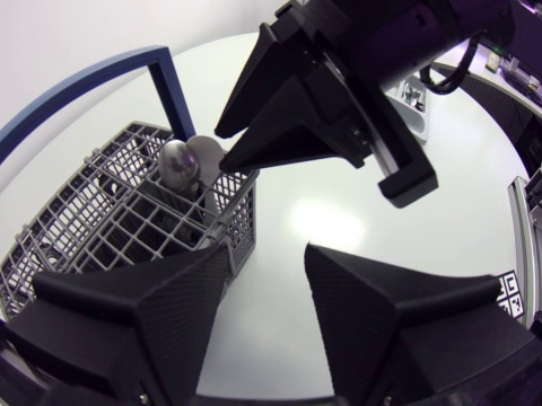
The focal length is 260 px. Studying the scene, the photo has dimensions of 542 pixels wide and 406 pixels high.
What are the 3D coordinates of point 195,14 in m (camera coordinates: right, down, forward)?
(-0.228, -0.570, 0.597)

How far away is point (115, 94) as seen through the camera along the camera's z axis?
0.479 meters

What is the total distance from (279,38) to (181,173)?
0.101 meters

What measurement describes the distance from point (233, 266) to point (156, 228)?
0.294ft

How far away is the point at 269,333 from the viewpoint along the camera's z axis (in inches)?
8.82

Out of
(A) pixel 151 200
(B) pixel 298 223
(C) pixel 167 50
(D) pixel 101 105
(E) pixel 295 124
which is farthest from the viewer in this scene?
(D) pixel 101 105

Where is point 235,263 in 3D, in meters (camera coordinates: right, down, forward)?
(-0.032, 0.054, 0.224)

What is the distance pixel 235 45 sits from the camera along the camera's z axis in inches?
25.03

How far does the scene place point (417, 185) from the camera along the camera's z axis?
0.250ft

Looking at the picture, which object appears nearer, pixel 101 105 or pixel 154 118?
pixel 154 118

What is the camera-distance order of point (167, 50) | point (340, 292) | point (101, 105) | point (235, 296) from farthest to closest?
point (101, 105) > point (235, 296) > point (167, 50) > point (340, 292)

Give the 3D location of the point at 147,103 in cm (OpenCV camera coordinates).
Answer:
(-25.2, -20.0, 44.8)

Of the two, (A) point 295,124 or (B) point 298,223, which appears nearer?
(A) point 295,124

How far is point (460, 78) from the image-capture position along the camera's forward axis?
12.0cm

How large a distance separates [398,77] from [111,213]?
191 millimetres

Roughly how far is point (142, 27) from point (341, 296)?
0.705 meters

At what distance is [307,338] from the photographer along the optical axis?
221 millimetres

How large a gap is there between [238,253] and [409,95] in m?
0.535

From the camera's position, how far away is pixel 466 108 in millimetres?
509

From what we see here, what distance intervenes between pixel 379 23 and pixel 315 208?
246mm

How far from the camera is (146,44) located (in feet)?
1.687

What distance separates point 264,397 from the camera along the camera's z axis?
0.185 metres

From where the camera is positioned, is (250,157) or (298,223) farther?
(298,223)
